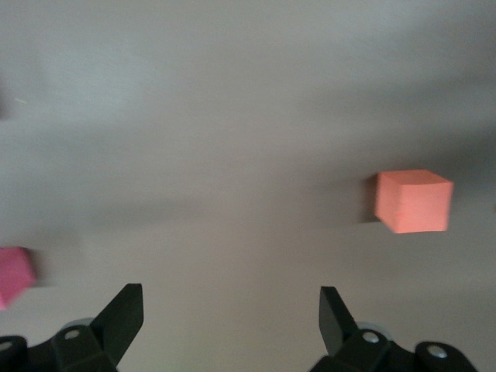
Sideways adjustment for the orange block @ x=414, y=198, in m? right: 0.196 metres
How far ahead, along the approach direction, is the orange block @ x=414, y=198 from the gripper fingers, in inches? approx. 7.0 inches
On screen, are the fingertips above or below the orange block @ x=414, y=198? below
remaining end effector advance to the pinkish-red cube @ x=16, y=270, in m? approx. 0.243 metres
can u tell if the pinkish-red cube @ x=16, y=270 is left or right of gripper left
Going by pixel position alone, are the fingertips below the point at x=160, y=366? no
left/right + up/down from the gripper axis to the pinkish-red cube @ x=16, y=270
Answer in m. left: 0.315 metres; down: 0.073 metres
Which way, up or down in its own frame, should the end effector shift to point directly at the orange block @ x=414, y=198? up
